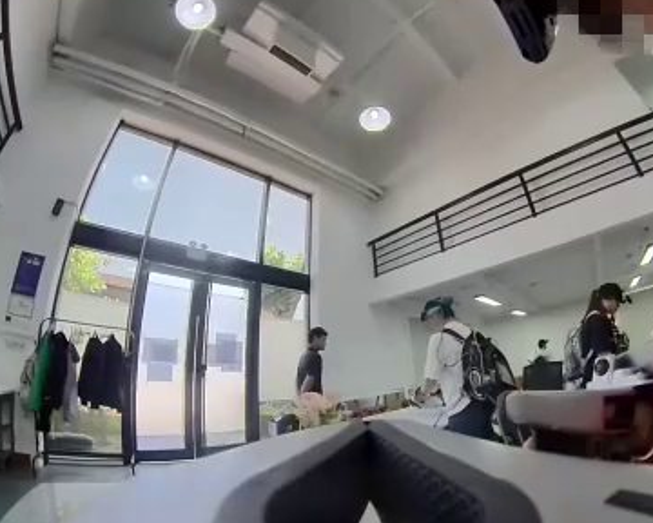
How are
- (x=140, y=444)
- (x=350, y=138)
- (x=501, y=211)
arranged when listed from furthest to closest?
(x=350, y=138), (x=501, y=211), (x=140, y=444)

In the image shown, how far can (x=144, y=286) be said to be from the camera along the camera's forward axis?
2932mm

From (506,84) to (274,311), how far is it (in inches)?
194.76

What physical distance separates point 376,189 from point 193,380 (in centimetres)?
436.9

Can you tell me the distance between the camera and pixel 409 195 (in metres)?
4.647

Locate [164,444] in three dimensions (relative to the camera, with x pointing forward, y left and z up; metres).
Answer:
(2.446, 1.848, -1.955)

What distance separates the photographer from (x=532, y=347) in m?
4.698

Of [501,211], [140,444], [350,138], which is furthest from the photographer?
[350,138]

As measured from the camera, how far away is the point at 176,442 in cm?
252.8

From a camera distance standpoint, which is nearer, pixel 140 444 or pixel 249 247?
pixel 140 444

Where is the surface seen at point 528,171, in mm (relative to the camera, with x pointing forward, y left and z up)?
(2964, -2588, 1235)

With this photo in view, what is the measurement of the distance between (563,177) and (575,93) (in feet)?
4.255

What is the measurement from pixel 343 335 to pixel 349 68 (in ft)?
13.735

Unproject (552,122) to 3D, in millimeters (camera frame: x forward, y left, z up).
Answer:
(2773, -2930, 1945)

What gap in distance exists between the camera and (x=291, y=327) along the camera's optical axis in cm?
390.4

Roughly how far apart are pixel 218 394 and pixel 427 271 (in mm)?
3309

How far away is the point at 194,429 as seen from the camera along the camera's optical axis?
267.0 cm

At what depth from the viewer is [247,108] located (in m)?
4.071

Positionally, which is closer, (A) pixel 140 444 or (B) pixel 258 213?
(A) pixel 140 444

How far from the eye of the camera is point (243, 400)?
3134 mm

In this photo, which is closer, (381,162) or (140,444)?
(140,444)

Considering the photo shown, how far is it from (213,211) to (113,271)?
60.31 inches

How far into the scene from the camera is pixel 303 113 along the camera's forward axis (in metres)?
4.671
